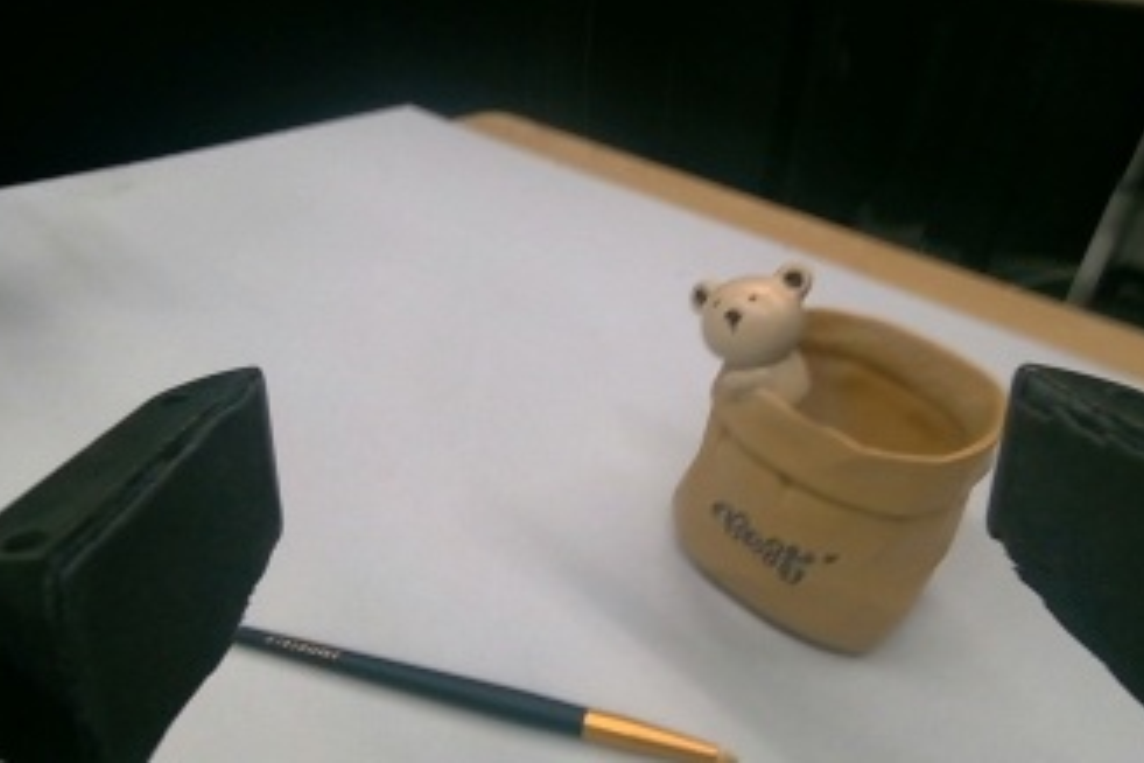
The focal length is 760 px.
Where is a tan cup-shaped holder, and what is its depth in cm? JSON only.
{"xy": [827, 484], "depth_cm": 19.8}
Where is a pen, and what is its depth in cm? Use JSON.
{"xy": [606, 729], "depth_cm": 19.9}
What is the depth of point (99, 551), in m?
0.055
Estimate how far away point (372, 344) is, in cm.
36.1
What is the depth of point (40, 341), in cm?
34.9
